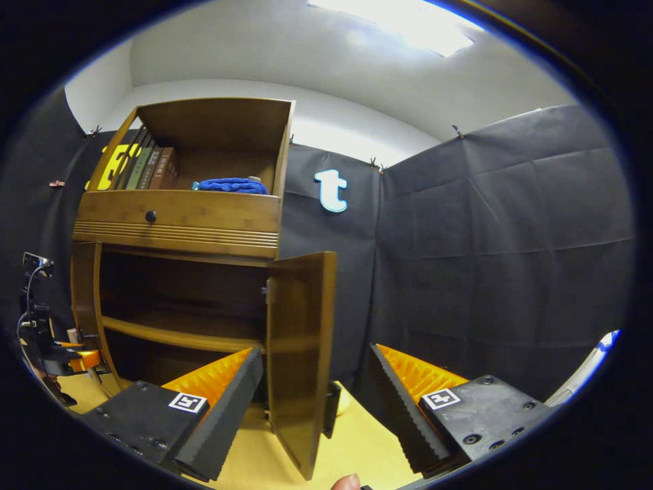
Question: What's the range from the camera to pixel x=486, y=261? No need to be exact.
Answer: About 25 in from the camera.

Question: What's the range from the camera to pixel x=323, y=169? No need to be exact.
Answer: About 47 in from the camera.

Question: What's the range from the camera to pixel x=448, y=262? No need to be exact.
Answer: About 32 in from the camera.

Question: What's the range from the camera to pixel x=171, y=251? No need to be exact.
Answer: About 14 in from the camera.

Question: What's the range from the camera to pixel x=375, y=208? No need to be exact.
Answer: About 51 in from the camera.

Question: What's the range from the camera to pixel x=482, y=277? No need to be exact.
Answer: About 25 in from the camera.

